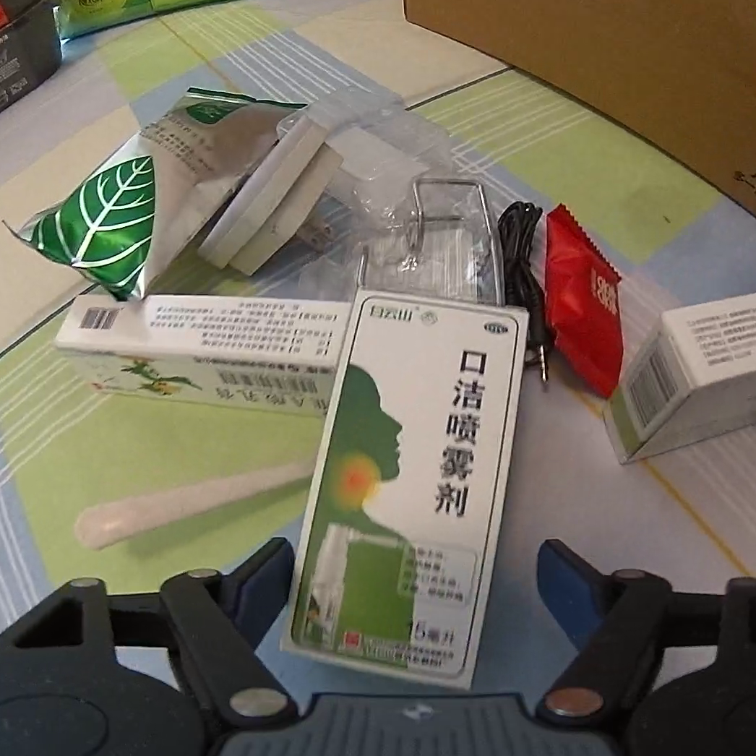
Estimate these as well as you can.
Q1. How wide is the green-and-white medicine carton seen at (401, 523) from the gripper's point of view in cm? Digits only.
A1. 5.3

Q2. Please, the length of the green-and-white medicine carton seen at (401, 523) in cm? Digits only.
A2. 11.1

